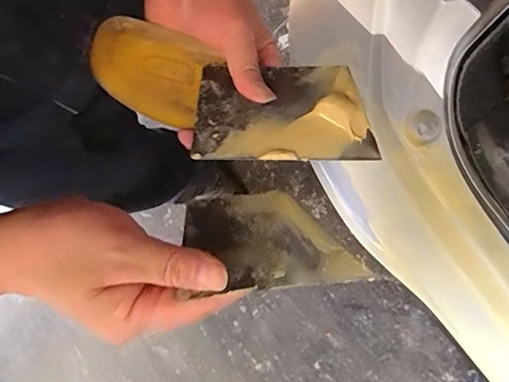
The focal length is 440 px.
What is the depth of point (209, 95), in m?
0.291
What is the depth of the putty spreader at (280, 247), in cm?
26.8
